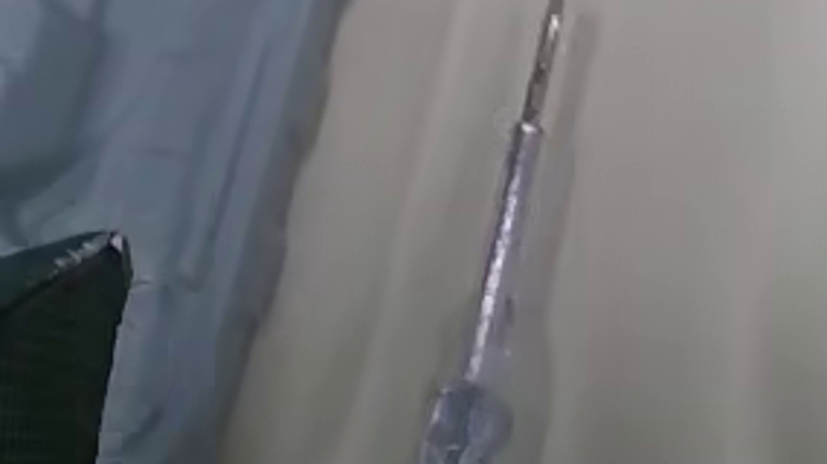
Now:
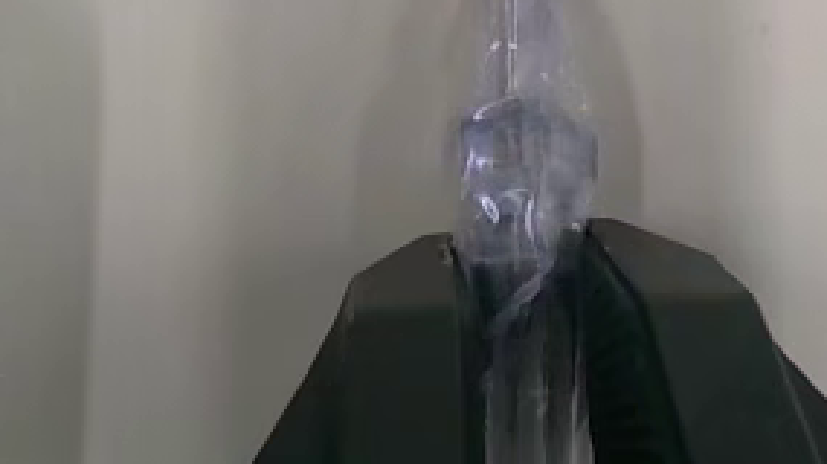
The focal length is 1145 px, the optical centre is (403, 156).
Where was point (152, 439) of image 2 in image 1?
[482, 84]
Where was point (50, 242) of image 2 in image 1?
out of view
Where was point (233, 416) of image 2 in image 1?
[536, 78]
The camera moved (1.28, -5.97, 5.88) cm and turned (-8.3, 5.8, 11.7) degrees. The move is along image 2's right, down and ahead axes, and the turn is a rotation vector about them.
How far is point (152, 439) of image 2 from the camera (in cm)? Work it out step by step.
In image 1: (482, 84)
Lens distortion: small
Without the rotation = (482, 84) rotated by (8.3, -5.8, -11.7) degrees = (333, -87)
Parallax in y = -87 − 439 = -526 px
Pixels from centre = -87 − 156 = -243 px
Depth = (focal length × move down − pixels from centre × move ahead) ÷ parallax = (1145 × (-5.97) − (-243) × 5.88) ÷ (-526) = (-6835.65 − (-1428.84)) ÷ (-526) = -5406.81 ÷ (-526) = 10.3 cm
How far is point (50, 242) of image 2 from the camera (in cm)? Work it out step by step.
In image 1: out of view, so can't triangulate
Depth by eye ≈ 10.6 cm
